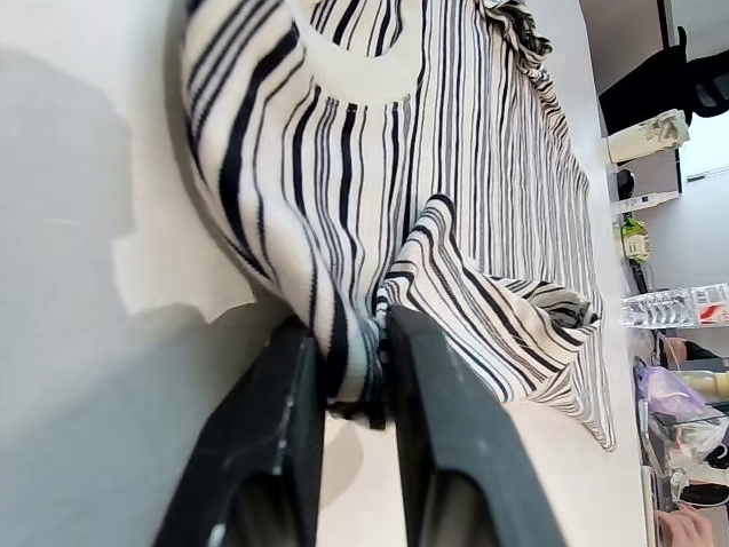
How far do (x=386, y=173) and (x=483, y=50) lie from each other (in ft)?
0.520

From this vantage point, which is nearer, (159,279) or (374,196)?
(159,279)

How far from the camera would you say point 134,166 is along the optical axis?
0.240 feet

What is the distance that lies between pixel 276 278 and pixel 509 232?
0.175 meters

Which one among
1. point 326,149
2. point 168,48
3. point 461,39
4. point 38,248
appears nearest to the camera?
point 38,248

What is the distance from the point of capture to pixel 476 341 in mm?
146

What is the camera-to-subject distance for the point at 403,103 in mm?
146

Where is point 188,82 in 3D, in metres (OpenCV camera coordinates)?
(-0.038, -0.041, 0.077)

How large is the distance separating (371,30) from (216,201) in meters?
0.102

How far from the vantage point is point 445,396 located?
6.2cm

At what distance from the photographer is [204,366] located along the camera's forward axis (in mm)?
75

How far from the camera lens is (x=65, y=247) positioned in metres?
0.064

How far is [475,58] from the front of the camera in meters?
0.216

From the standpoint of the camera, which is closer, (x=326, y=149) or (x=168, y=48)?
(x=168, y=48)

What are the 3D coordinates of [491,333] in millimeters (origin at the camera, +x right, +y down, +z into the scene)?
(57, 27, 154)

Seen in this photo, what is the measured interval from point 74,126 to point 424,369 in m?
0.082

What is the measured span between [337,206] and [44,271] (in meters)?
0.071

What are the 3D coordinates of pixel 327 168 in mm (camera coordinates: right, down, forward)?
(-11, -32, 109)

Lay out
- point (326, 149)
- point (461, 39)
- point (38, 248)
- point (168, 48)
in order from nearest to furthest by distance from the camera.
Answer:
point (38, 248) < point (168, 48) < point (326, 149) < point (461, 39)

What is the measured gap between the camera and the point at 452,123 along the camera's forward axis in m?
0.178

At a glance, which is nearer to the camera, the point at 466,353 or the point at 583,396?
the point at 466,353

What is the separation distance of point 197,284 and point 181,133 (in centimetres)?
3.4

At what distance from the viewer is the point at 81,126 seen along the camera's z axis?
0.225 feet
